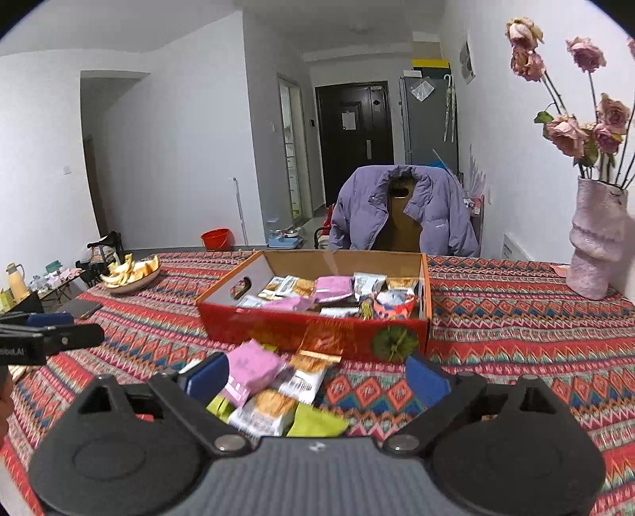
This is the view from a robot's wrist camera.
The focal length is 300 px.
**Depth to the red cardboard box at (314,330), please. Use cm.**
That's 36.4 centimetres.

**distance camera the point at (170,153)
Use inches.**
Roughly 112.2 inches from the viewpoint.

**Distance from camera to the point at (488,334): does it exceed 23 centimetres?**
Yep

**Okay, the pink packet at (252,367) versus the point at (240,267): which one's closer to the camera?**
It's the pink packet at (252,367).

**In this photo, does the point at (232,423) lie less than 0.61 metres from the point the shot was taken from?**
Yep

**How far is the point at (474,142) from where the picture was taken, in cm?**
Depth: 184.6 centimetres.

